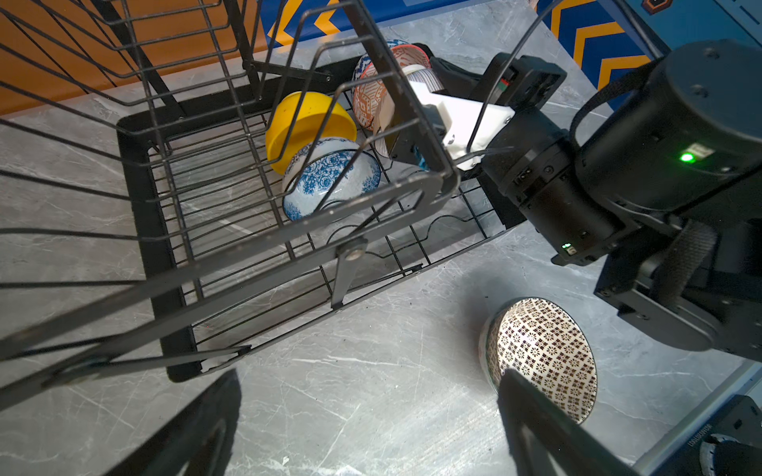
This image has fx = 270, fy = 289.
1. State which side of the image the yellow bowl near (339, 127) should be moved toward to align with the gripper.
right
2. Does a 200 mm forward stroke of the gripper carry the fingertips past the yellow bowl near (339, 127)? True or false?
false
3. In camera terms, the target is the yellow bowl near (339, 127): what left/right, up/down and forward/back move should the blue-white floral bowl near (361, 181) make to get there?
left: 25 mm; up: 60 mm; forward: 13 mm
